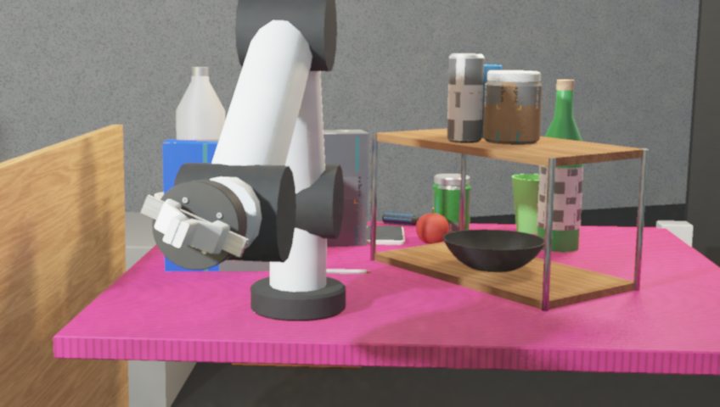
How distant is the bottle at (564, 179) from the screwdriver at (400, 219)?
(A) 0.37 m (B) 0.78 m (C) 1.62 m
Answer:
A
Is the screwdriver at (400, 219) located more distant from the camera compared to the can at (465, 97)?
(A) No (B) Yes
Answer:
B
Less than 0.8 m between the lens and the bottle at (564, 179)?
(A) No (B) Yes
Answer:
A
